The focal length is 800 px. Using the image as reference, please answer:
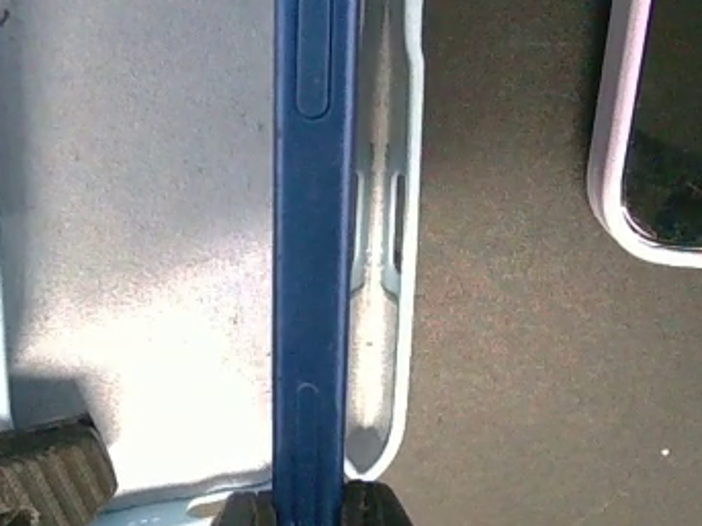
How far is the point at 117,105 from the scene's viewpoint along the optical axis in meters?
0.14

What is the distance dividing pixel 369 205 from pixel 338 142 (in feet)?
0.25

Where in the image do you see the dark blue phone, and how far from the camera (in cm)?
(316, 166), 7.7 cm

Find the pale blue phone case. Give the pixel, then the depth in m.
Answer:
[105,127], 0.136 m

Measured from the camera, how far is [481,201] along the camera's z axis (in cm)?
15.6

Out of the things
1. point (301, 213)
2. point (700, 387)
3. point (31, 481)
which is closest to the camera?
point (301, 213)

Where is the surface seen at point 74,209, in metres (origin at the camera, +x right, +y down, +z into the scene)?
(-0.048, -0.009, 0.137)

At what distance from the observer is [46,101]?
0.433 feet

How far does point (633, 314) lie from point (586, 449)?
32 mm

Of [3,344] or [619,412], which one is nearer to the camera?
[3,344]

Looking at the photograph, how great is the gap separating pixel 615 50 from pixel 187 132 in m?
0.08

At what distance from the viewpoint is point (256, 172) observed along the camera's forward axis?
0.468 feet

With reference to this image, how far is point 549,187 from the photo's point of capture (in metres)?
0.16

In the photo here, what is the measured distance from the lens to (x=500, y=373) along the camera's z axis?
0.17 m

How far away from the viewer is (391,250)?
0.503 ft

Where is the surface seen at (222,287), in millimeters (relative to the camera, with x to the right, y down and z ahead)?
(-24, 4, 146)

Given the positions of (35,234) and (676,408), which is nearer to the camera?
(35,234)

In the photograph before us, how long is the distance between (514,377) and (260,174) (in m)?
0.07

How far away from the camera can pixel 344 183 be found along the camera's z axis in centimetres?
7.8
